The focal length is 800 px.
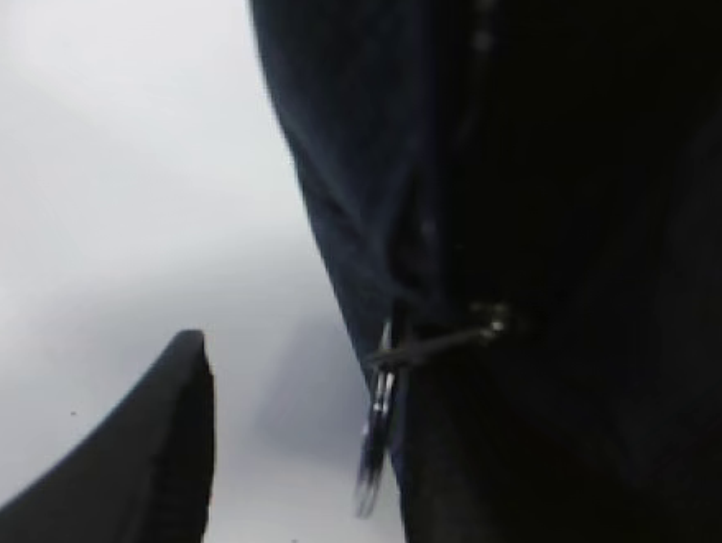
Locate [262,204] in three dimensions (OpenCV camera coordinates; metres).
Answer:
(-0.027, -0.018, 0.221)

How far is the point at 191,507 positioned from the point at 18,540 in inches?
1.28

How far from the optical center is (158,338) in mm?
201

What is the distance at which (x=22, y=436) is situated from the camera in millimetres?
191

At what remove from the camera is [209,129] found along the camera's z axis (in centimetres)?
23.7

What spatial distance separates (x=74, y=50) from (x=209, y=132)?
63mm

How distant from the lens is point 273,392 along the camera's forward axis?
0.630 ft

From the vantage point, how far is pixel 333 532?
17.5 cm

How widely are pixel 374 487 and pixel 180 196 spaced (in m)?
0.099

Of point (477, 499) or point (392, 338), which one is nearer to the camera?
point (477, 499)

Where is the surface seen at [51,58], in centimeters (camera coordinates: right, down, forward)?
(-10.2, -7.0, 25.8)

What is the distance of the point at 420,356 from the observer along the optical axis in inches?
4.23

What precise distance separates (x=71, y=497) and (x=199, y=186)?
15.8cm

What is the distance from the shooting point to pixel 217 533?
0.175m

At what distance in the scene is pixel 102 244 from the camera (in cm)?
21.8

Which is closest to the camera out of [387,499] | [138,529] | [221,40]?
[138,529]

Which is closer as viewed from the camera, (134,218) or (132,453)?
(132,453)

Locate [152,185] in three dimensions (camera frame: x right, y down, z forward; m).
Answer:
(-0.060, -0.025, 0.228)

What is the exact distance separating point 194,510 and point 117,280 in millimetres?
121

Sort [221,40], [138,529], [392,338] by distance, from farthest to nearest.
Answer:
[221,40] → [392,338] → [138,529]

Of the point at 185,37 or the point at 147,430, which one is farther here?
the point at 185,37

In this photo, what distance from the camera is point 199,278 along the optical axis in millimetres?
210

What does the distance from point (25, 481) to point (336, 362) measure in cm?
7.6
